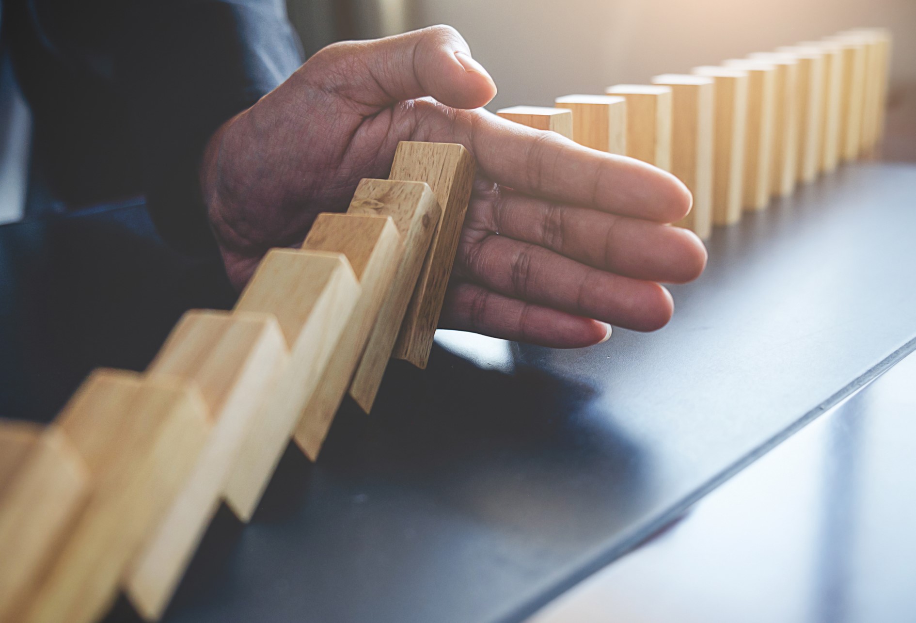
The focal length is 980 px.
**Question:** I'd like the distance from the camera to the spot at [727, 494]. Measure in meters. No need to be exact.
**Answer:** The depth is 0.25 m.

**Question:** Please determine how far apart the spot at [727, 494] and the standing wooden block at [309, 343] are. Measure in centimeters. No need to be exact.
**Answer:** Approximately 11 cm.

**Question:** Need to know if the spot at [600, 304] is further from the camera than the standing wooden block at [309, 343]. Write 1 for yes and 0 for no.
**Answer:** 1

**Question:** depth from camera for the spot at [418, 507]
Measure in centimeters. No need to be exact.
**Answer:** 25 cm, roughly.

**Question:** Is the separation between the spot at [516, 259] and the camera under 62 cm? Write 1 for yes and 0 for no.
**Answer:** 1

